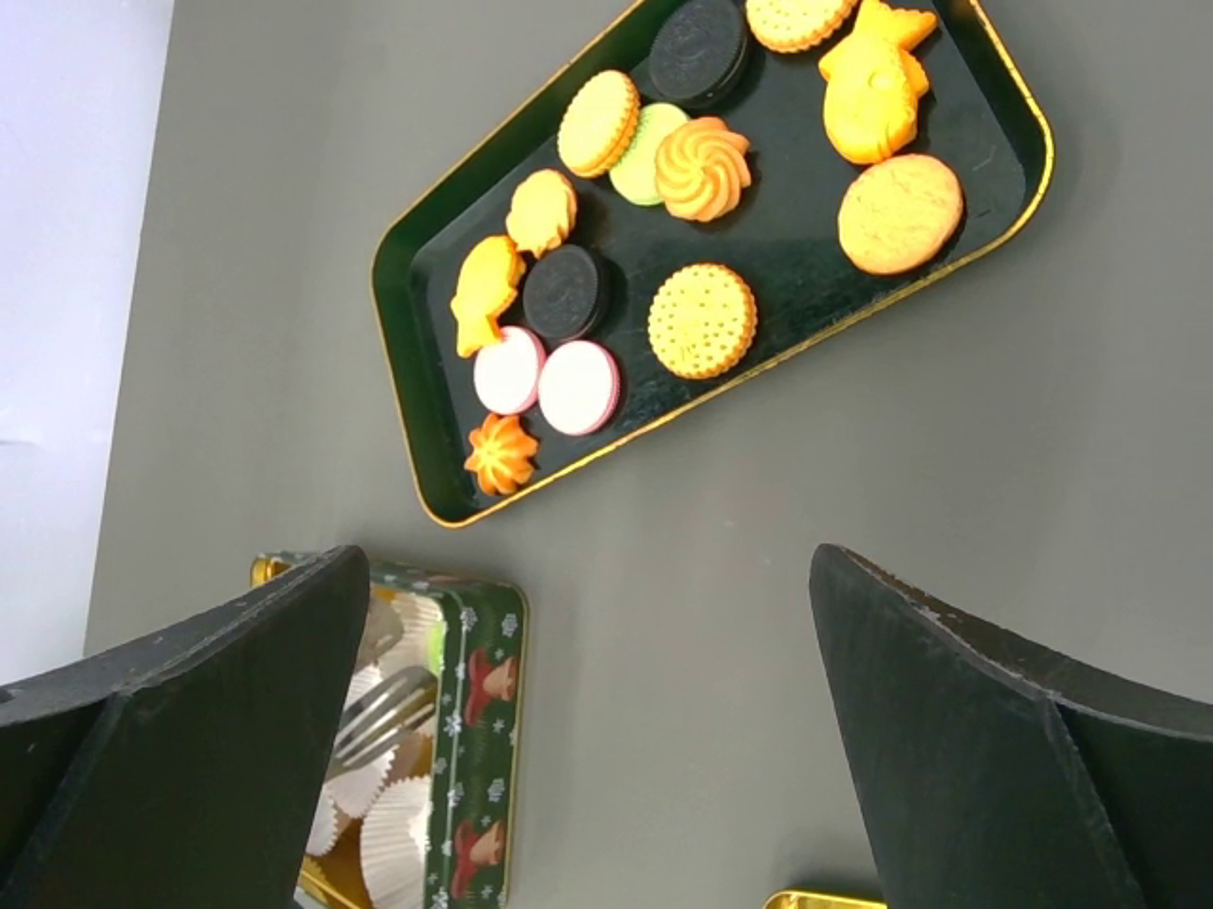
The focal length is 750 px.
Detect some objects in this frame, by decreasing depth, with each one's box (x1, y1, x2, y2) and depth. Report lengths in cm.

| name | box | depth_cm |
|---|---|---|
| white paper baking cup | [326, 667, 394, 818] | 39.3 |
| metal fork | [326, 667, 438, 778] | 38.4 |
| pink white round cookie | [474, 326, 546, 415] | 37.5 |
| white paper baking cup | [379, 595, 444, 678] | 37.4 |
| orange fish-shaped cookie | [451, 235, 525, 358] | 37.3 |
| orange swirl cookie | [464, 413, 538, 494] | 36.9 |
| white paper baking cup | [360, 778, 430, 909] | 36.7 |
| orange swirl cookie | [506, 169, 578, 258] | 35.6 |
| black sandwich cookie | [523, 244, 608, 343] | 34.8 |
| pink white round cookie | [538, 341, 620, 436] | 34.7 |
| orange swirl cookie | [557, 70, 641, 178] | 33.6 |
| light green round cookie | [610, 102, 690, 206] | 33.3 |
| black sandwich cookie | [648, 0, 751, 108] | 31.3 |
| round yellow cookie | [648, 263, 756, 379] | 30.6 |
| orange swirl cookie | [656, 117, 752, 222] | 30.3 |
| round yellow cookie | [838, 155, 965, 275] | 26.4 |
| orange fish-shaped cookie | [819, 0, 938, 165] | 26.4 |
| dark green tray | [373, 0, 1054, 526] | 25.9 |

